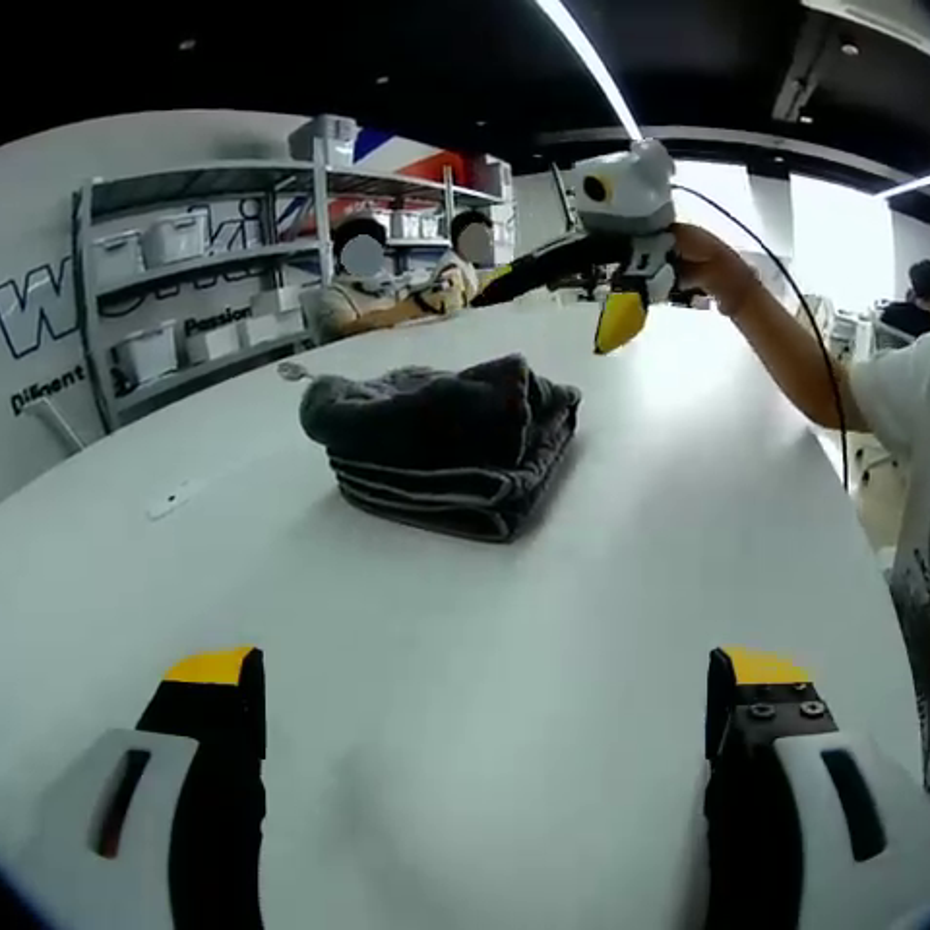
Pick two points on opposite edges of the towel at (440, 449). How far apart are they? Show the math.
Real size ≈ 10.1 cm
Edges: (440, 372), (440, 529)
Size in pixels = 529 - 372 = 157 px
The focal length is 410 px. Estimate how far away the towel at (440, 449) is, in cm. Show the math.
Depth = focal length · real size / size in pixels = 410 · 10.1 / 157 = 26.4 cm
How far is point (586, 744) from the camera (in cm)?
13.2
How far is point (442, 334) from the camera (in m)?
1.058
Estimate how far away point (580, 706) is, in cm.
14.9
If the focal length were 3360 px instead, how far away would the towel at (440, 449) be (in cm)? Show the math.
Depth = focal length · real size / size in pixels = 3360 · 10.1 / 157 = 216.2 cm
